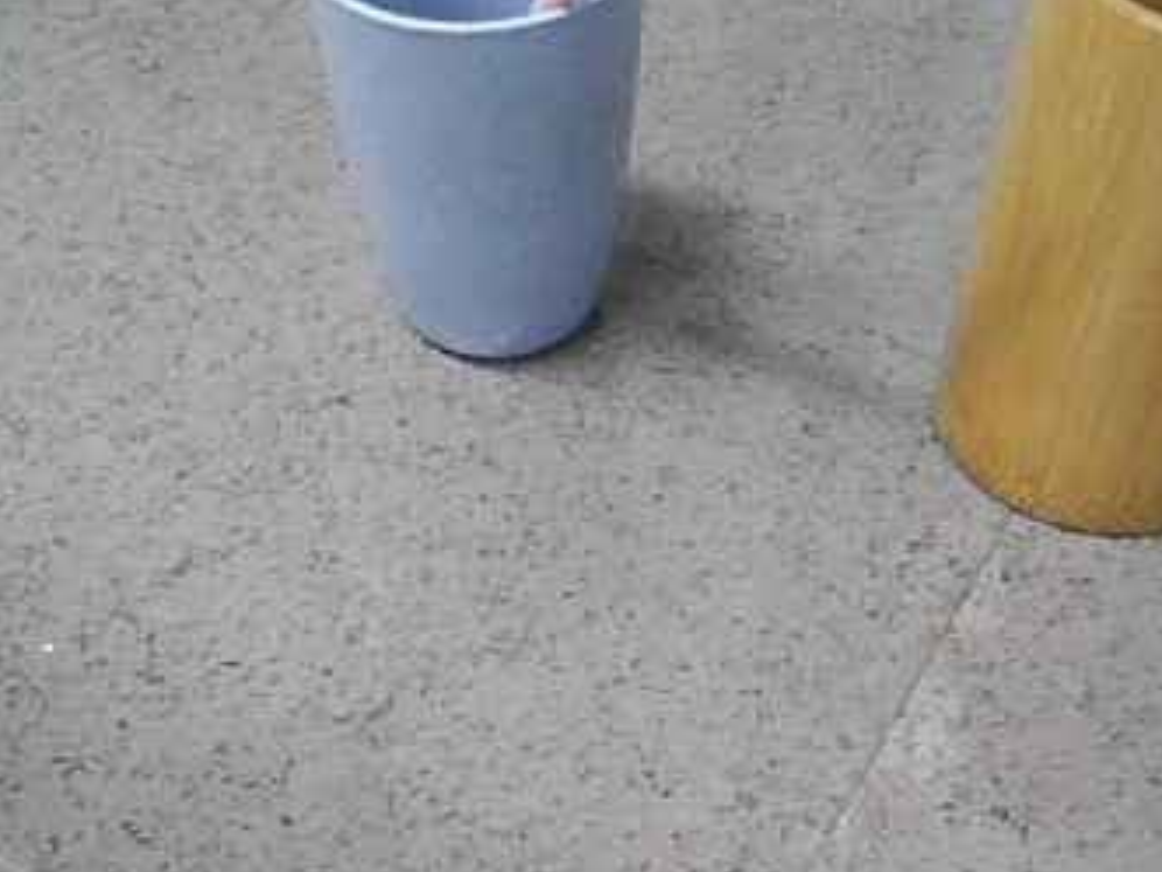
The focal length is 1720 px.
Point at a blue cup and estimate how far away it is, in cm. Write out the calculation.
Pixel: (481, 103)
Opposite edges: (334, 101), (631, 101)
Span in pixels = 631 − 334 = 297 px
Actual span ≈ 6.9 cm
Depth = focal length × actual span ÷ span in pixels = 1720 × 6.9 ÷ 297 = 40.0 cm
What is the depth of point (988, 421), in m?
0.411
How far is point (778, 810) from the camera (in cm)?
36.7
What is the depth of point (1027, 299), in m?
0.379
